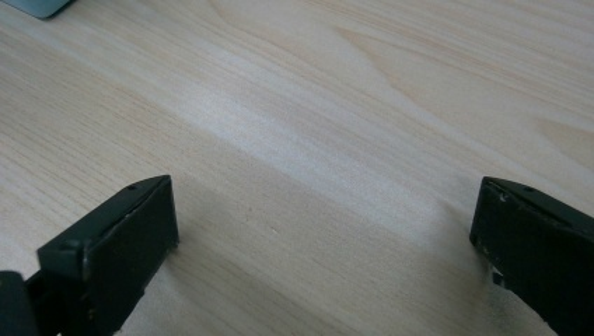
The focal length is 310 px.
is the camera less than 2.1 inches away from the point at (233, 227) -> no
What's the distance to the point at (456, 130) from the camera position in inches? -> roughly 5.6 inches
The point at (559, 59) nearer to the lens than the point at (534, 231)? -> no
